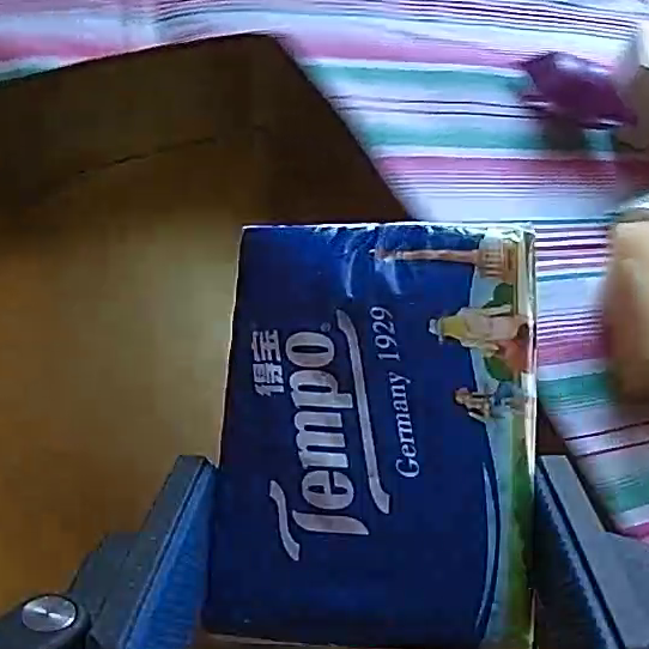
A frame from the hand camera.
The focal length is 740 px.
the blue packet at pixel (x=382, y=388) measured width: 5.0 centimetres
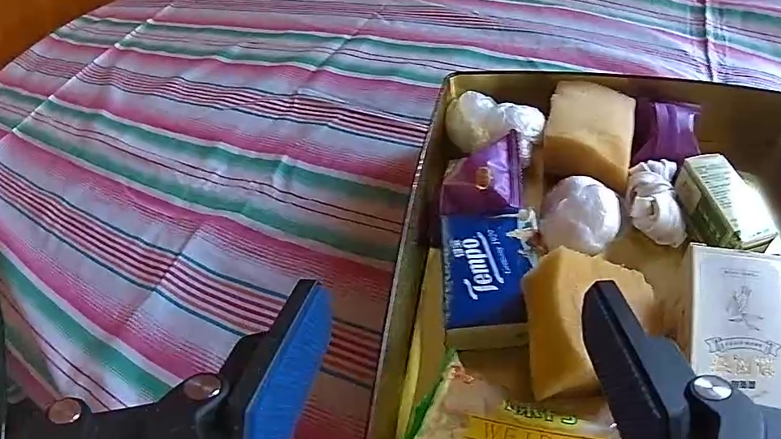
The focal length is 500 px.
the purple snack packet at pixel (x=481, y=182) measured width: 4.3 centimetres
